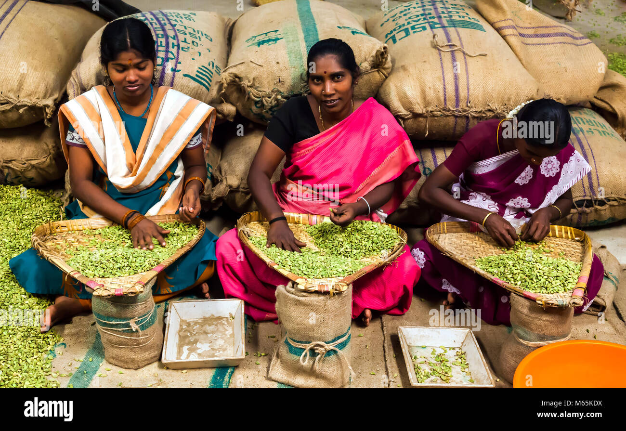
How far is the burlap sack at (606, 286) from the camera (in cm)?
290.2
